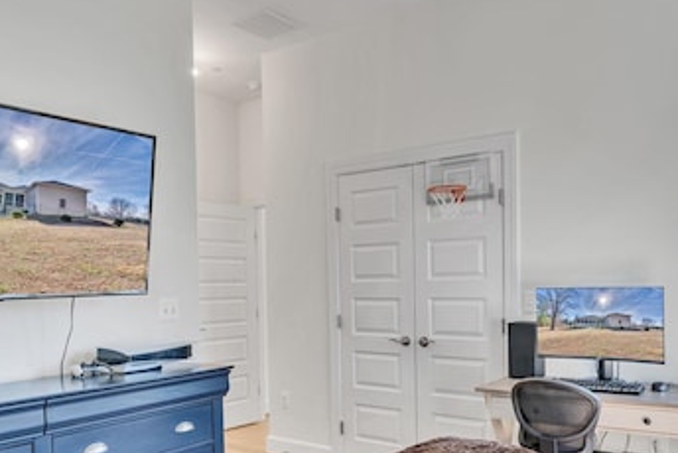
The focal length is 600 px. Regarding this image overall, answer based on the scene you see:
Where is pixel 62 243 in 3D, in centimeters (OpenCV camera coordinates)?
(-127, 9, 291)

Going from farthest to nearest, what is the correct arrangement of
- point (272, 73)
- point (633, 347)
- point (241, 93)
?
point (241, 93) → point (272, 73) → point (633, 347)

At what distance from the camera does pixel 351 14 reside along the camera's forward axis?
439 centimetres

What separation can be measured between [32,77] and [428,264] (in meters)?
2.44

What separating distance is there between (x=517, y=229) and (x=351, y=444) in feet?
6.52

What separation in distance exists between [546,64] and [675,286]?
58.7 inches

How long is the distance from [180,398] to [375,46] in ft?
9.18

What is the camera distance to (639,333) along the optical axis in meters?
2.91

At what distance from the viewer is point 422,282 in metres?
4.04

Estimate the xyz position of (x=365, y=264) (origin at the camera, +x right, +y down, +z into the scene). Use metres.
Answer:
(0.20, 0.29, 4.36)

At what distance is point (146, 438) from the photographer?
9.09 ft

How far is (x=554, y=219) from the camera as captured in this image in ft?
11.4

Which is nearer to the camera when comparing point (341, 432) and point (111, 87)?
point (111, 87)

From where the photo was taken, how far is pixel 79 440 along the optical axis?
2.51 m

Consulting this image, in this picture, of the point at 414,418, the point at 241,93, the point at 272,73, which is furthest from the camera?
the point at 241,93

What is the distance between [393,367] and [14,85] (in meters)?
2.73

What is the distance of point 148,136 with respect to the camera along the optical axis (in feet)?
10.8

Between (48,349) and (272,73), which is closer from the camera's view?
(48,349)

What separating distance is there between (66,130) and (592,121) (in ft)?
8.93

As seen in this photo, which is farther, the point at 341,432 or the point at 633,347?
the point at 341,432

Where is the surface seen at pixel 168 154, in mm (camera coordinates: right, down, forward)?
(-965, -394, 3626)

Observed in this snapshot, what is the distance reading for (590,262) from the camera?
3.31 metres

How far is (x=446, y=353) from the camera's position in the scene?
3.88m
